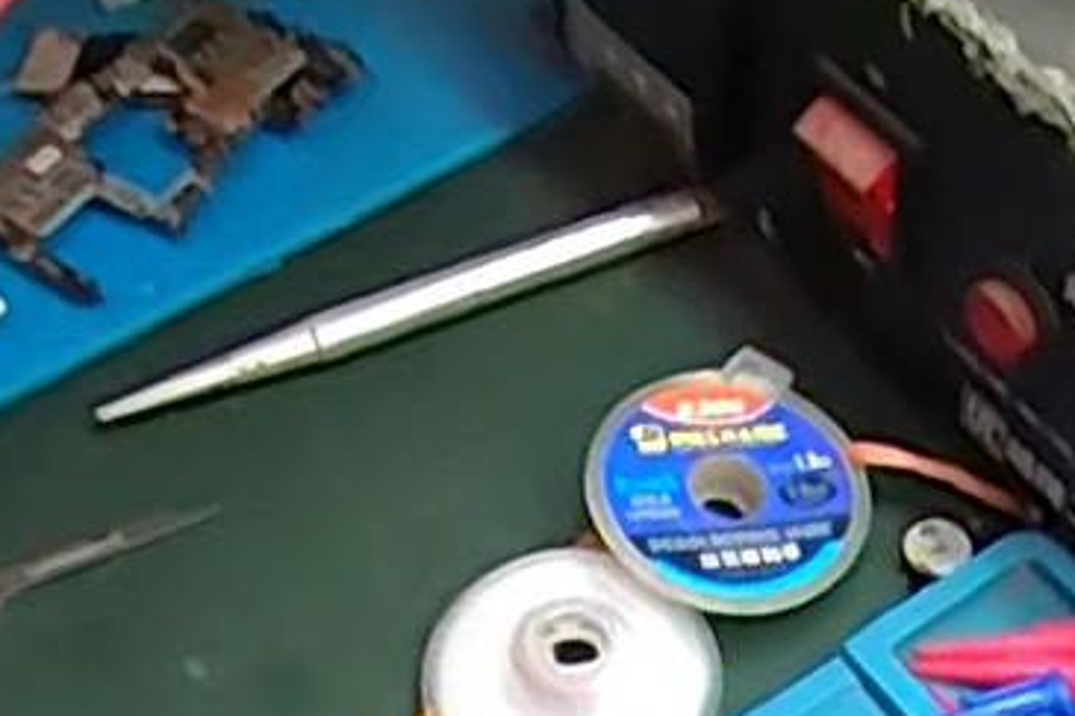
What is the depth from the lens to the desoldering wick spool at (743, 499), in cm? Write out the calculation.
Opposite edges: (582, 489), (871, 489)
Actual span across the view ~ 4.7 cm
Span in pixels = 871 - 582 = 289 px
Focal length ~ 1810 px
Depth = focal length * actual span / span in pixels = 1810 * 4.7 / 289 = 29.4 cm
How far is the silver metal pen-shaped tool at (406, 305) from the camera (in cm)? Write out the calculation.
Opposite edges: (94, 418), (713, 200)
Actual span across the view ~ 11.9 cm
Span in pixels = sqrt((713 - 94)**2 + (418 - 200)**2) = 656 px
Depth = focal length * actual span / span in pixels = 1810 * 11.9 / 656 = 32.8 cm
